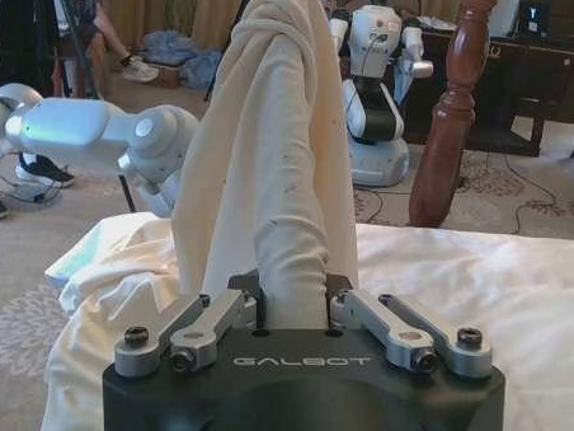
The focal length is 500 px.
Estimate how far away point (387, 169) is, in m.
2.770
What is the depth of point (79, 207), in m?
2.125
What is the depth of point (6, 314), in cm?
148.6
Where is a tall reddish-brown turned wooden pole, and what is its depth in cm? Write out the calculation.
Pixel: (437, 174)
Edge pixels: (452, 39), (486, 48)
Apparent span = sqrt((486 - 452)**2 + (48 - 39)**2) = 35 px
True span ~ 7.2 cm
Distance = focal length * true span / apparent span = 500 * 7.2 / 35 = 102.9 cm
